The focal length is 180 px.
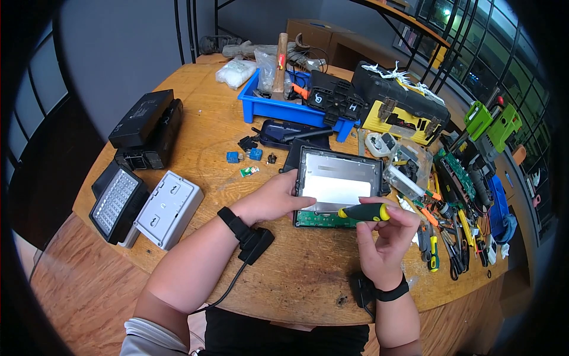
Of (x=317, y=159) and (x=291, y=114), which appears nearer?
(x=317, y=159)

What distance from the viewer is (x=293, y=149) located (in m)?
0.403

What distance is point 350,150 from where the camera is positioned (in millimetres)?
464

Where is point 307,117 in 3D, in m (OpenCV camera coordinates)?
(0.059, -0.136, 0.440)

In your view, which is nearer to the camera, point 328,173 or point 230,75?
point 328,173

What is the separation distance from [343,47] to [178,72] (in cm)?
160.2

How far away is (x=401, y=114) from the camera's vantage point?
44.3cm

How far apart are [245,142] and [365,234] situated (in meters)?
0.337

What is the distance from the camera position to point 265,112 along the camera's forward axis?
45.4 centimetres

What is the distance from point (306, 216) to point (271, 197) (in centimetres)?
8.5

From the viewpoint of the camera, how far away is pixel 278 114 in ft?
1.488

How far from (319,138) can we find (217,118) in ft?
0.917

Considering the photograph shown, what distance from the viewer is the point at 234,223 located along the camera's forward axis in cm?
25.8

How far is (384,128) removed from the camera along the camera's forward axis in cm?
50.0

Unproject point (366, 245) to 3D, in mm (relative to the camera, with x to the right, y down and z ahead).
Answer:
(104, 92, 199)

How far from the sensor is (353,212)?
238mm

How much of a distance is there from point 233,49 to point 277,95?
2.061 feet

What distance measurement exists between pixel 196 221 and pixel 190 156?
0.532 feet

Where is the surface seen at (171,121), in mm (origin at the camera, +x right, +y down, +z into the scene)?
(-272, -122, 369)

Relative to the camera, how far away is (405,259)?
309 millimetres
